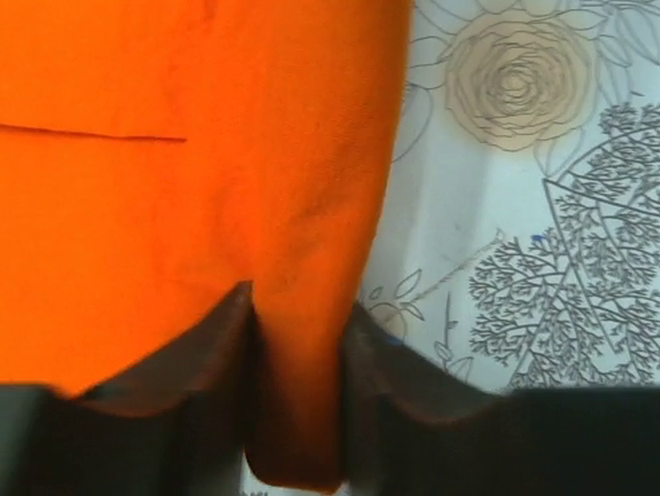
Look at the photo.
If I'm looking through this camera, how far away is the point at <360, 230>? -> 12.1 cm
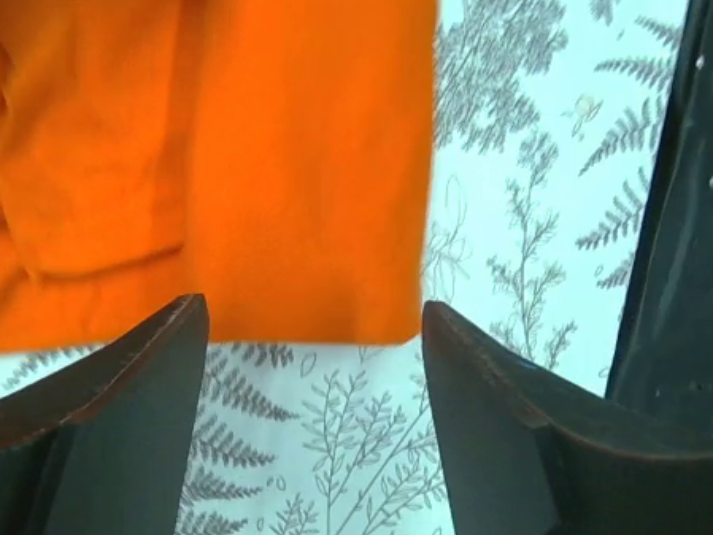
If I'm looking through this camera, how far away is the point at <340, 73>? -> 17.9 cm
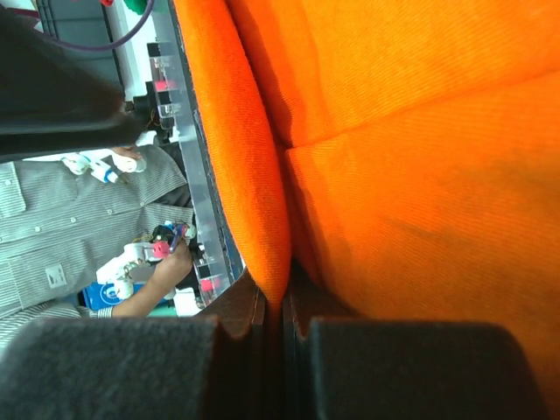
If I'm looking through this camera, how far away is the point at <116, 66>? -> 215.5 cm
